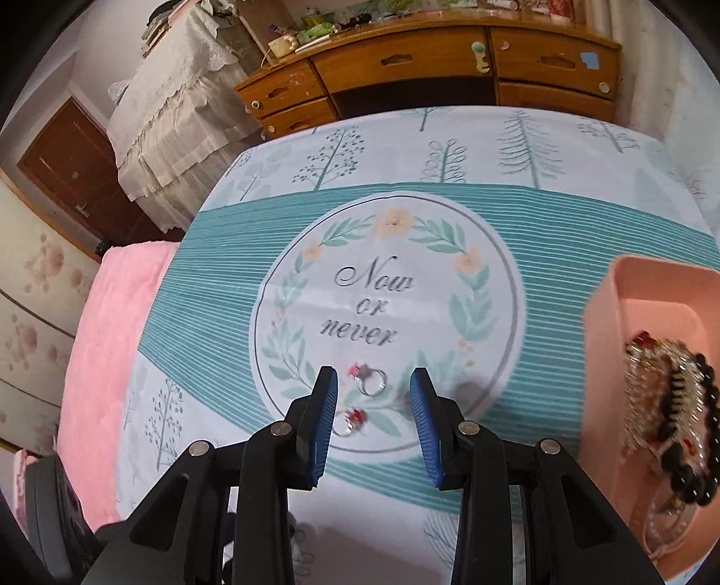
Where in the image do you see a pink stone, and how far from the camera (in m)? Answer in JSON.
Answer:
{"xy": [372, 380], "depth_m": 0.164}

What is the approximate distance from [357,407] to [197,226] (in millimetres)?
361

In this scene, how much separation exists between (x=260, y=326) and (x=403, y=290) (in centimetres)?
11.9

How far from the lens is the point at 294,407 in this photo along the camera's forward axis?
3.68 inches

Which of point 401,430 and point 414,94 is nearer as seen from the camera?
point 401,430

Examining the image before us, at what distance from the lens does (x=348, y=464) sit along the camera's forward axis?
0.482ft

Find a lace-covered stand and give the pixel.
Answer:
(171, 121)

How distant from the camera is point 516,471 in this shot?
0.210 ft

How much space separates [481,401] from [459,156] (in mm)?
210

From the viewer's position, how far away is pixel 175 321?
0.265 metres

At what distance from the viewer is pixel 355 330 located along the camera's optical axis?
0.599ft

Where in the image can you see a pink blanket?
(104,324)

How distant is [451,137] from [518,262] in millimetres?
162

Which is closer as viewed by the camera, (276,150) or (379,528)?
(379,528)

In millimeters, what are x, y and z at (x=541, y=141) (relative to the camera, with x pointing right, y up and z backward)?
(168, 167, -197)

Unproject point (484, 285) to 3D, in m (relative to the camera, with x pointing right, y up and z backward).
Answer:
(0.071, 0.015, -0.164)

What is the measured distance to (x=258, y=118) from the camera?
790mm

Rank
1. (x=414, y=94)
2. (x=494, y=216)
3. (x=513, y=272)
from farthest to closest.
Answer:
(x=414, y=94)
(x=494, y=216)
(x=513, y=272)

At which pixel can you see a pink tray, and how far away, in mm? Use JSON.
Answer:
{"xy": [603, 315], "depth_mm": 102}

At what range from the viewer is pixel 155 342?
0.892 feet

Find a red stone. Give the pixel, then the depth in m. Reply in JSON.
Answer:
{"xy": [357, 416], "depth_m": 0.158}

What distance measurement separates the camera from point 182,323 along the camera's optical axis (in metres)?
0.256
